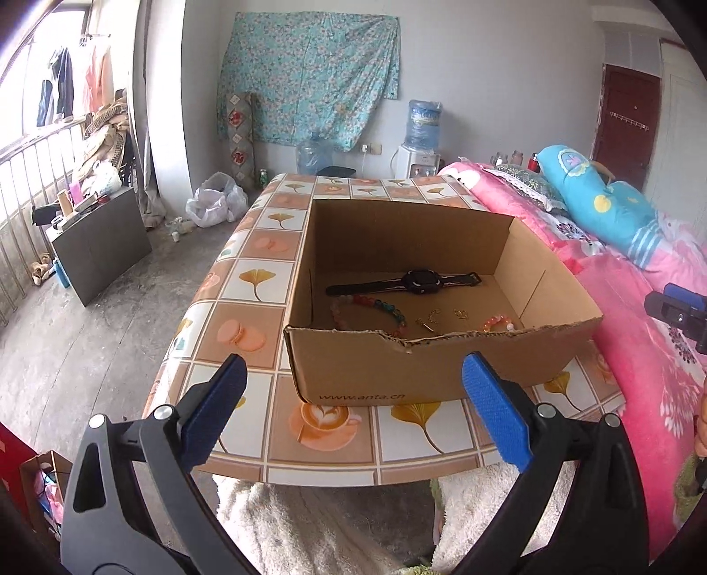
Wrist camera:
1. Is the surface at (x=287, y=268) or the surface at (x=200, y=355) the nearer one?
surface at (x=200, y=355)
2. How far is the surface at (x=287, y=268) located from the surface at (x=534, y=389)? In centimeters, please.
38
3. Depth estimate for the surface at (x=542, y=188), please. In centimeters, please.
62
